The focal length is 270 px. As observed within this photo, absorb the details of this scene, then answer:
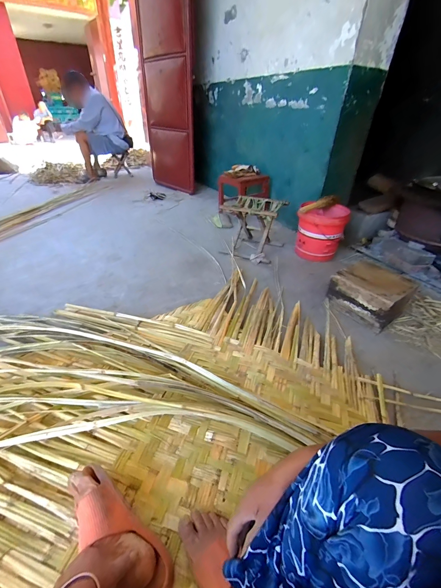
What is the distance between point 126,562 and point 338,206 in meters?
1.690

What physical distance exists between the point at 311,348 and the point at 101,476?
2.407 ft

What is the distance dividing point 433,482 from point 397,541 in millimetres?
56

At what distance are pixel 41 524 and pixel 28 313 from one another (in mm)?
805

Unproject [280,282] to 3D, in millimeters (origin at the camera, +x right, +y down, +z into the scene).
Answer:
(311, -61, 1391)

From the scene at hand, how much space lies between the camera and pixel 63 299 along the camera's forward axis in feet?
3.905

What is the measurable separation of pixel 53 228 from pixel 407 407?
2.313 metres

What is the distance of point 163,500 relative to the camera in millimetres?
575

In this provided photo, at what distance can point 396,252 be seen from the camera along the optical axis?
5.206 ft

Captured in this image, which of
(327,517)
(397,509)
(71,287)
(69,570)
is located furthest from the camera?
(71,287)

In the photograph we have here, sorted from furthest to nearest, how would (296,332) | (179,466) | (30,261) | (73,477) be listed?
(30,261)
(296,332)
(179,466)
(73,477)

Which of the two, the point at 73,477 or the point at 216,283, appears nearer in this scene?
the point at 73,477

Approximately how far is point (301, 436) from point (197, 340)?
44.4cm

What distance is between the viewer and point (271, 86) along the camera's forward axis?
195.4cm

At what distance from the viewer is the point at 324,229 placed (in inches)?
56.52

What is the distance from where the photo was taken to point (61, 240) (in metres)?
1.887

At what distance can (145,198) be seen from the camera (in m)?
2.731

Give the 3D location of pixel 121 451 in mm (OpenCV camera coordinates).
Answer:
(-239, 382, 655)

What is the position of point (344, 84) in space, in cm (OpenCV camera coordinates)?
(65.7, -110.5, 142.8)

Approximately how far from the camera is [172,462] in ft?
2.100

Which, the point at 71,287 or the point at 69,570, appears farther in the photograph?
the point at 71,287

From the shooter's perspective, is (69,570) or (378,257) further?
(378,257)

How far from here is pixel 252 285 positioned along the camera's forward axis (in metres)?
1.334
